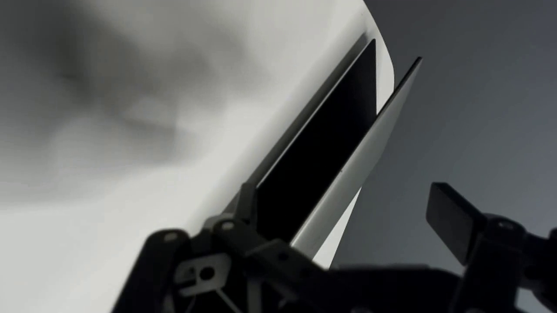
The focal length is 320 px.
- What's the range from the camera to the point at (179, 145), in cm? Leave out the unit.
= 17.3
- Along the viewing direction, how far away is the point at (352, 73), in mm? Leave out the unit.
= 284
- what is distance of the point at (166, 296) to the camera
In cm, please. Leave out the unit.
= 8.3
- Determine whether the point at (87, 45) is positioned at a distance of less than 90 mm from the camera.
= no
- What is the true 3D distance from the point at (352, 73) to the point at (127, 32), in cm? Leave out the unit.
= 20.3
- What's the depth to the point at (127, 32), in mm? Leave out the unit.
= 125
